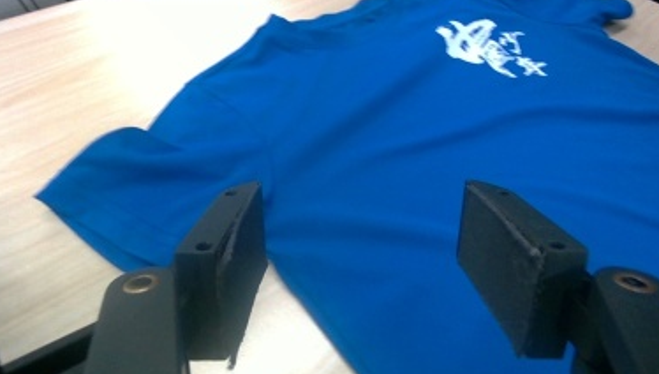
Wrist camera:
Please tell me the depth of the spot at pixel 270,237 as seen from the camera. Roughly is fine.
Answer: Around 21cm
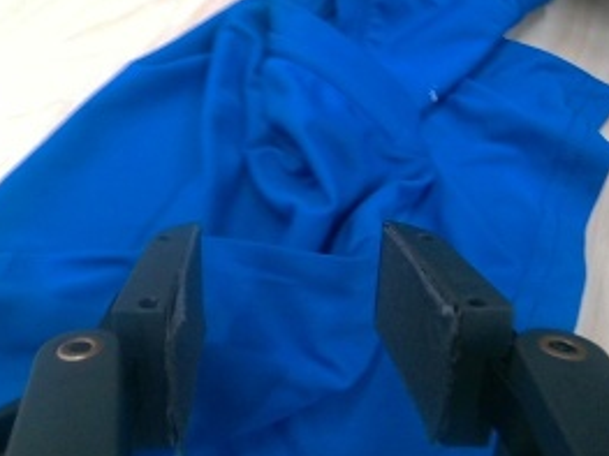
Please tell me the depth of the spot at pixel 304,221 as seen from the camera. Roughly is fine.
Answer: Around 17cm
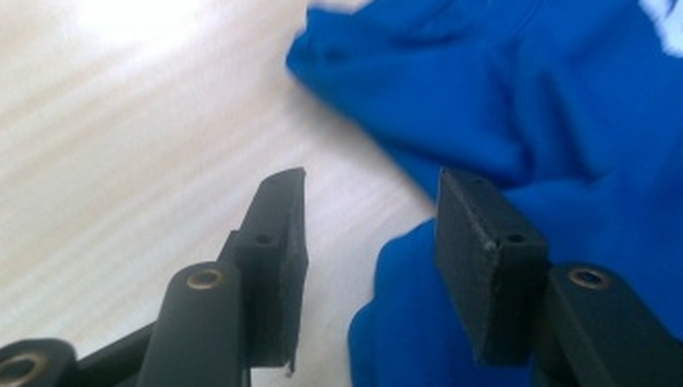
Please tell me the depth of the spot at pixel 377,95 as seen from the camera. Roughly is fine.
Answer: Around 15cm
